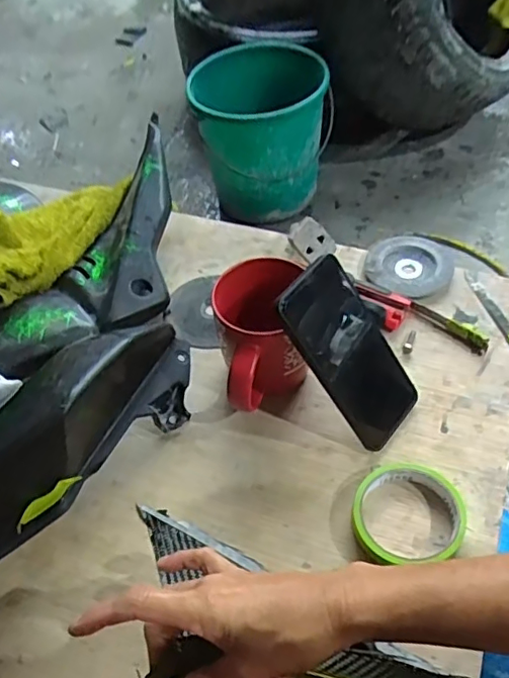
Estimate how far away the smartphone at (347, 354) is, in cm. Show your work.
Opposite edges: (299, 276), (398, 428)
Real span parallel to the image plane: about 15.7 cm
Span in pixels = sqrt((398 - 299)^2 + (428 - 276)^2) = 181 px
Focal length: about 560 px
Distance from the camera = focal length * real span / span in pixels = 560 * 15.7 / 181 = 48.6 cm
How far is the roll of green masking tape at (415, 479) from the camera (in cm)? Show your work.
Opposite edges: (351, 514), (467, 514)
Real span parallel to the image plane: about 9.5 cm
Span in pixels = 467 - 351 = 116 px
Distance from the camera = focal length * real span / span in pixels = 560 * 9.5 / 116 = 45.9 cm
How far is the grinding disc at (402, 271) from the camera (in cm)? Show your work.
Opposite edges: (362, 267), (454, 267)
Real span parallel to the image plane: about 10.2 cm
Span in pixels = 454 - 362 = 92 px
Distance from the camera = focal length * real span / span in pixels = 560 * 10.2 / 92 = 62.1 cm
